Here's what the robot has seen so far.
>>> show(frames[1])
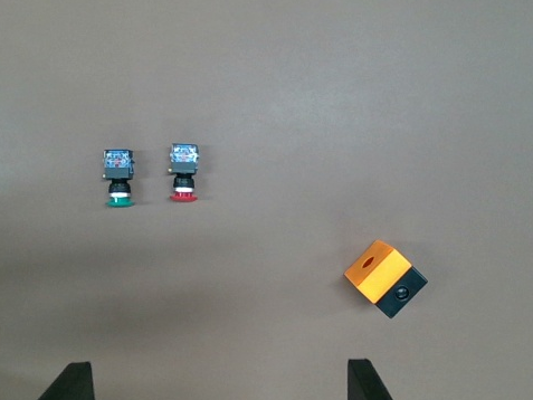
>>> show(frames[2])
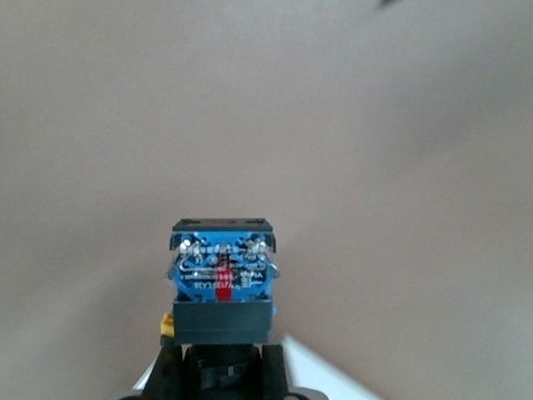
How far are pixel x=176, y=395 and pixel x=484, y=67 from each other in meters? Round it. Around 0.40 m
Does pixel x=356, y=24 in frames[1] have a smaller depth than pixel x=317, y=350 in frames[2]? No
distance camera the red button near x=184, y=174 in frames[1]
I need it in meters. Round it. Around 0.60 m
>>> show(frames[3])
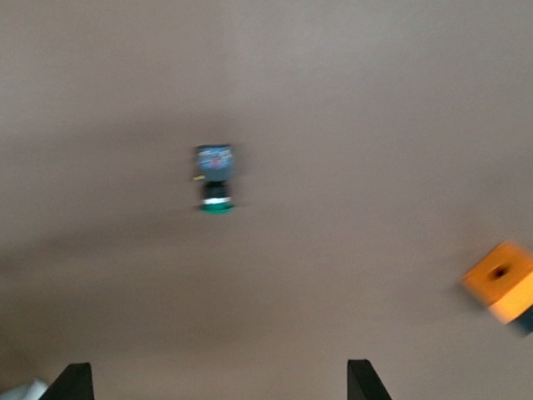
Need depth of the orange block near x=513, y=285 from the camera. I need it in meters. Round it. Around 0.51 m
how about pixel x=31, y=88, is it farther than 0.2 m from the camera Yes
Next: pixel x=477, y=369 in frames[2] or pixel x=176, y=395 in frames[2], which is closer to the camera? Pixel x=176, y=395 in frames[2]
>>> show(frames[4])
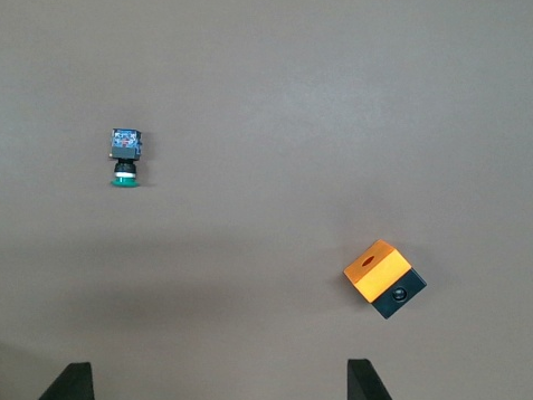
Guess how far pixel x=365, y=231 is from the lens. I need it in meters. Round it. Around 0.64 m
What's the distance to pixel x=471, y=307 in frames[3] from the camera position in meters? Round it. Around 0.60 m
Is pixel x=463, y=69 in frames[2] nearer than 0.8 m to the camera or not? Yes
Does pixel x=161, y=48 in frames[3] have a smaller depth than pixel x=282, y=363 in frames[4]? Yes
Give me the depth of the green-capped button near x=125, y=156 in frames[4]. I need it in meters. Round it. Around 0.59 m
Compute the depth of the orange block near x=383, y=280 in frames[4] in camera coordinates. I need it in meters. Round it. Around 0.57 m
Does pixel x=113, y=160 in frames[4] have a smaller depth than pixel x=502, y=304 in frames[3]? No
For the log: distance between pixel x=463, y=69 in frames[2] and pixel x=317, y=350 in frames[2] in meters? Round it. Around 0.31 m
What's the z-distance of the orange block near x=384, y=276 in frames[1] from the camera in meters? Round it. Around 0.57 m
